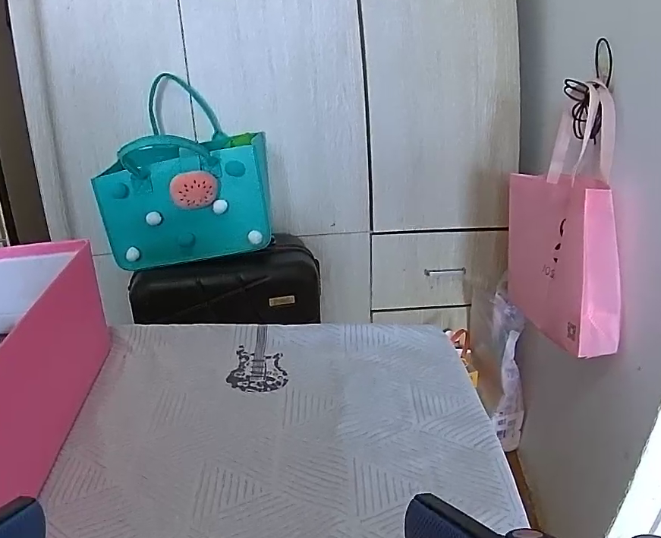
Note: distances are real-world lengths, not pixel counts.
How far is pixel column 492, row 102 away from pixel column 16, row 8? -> about 40.5 inches
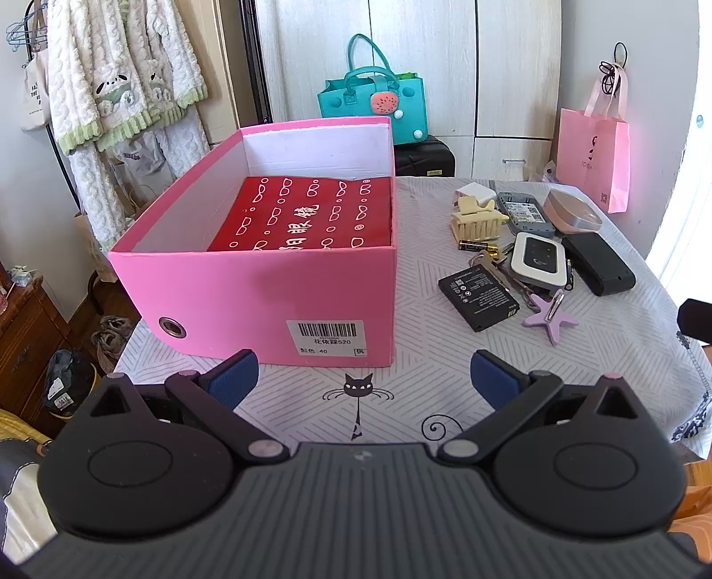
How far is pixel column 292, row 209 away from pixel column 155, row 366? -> about 9.4 inches
